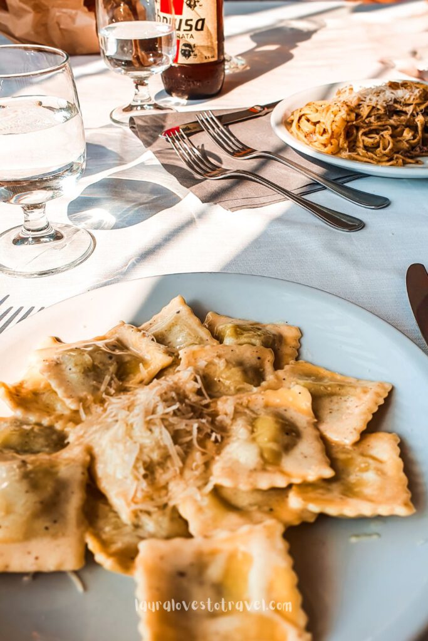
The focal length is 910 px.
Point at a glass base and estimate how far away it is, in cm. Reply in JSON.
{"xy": [136, 111], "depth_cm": 98.4}
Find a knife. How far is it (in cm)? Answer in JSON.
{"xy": [223, 119], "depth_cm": 93.6}
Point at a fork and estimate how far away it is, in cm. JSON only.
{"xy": [224, 173], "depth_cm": 83.8}
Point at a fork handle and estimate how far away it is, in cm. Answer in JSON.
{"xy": [332, 184], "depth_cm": 81.4}
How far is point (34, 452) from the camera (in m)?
0.571
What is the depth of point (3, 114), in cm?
73.5
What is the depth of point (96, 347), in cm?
62.0
